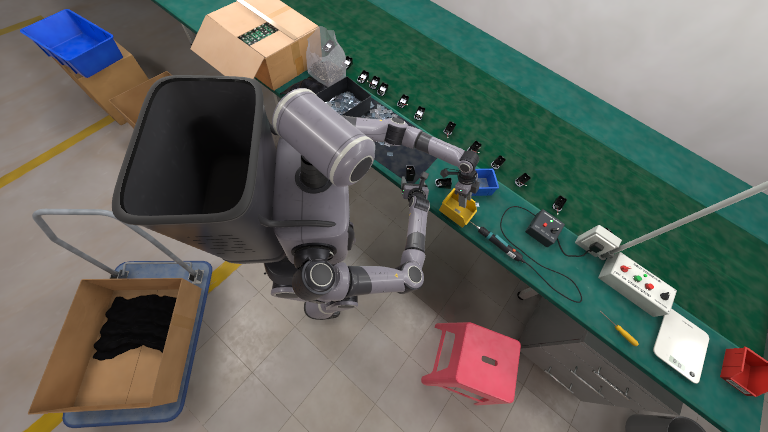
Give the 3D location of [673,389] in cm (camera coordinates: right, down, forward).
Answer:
(103.4, 62.0, 108.3)

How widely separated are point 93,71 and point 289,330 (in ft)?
6.46

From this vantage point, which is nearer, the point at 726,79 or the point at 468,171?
the point at 468,171

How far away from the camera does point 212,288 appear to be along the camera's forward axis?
1768 millimetres

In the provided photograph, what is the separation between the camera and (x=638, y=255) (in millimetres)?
1317

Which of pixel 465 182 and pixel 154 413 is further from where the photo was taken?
pixel 154 413

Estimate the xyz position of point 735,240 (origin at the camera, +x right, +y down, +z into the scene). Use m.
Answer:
(1.636, 0.114, 1.412)

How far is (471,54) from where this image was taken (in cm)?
180.4

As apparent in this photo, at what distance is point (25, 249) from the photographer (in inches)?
68.85

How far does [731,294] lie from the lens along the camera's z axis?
1283mm

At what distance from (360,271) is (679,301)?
4.454ft

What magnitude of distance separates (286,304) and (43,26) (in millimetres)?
2236

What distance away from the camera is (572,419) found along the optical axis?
1.68 metres

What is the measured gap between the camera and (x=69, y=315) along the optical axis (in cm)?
131.7

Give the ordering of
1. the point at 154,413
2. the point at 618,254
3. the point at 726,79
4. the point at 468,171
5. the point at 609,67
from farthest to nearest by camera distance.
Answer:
the point at 609,67, the point at 726,79, the point at 154,413, the point at 618,254, the point at 468,171

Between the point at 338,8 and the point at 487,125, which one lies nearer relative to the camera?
the point at 487,125

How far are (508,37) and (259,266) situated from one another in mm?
2350

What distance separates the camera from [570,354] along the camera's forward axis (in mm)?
1412

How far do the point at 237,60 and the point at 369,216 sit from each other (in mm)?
1153

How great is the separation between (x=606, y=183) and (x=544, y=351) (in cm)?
89.8

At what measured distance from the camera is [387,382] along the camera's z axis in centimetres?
165.5

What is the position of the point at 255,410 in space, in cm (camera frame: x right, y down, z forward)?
(-65.0, 98.3, 153.3)

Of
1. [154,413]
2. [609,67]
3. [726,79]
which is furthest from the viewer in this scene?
[609,67]
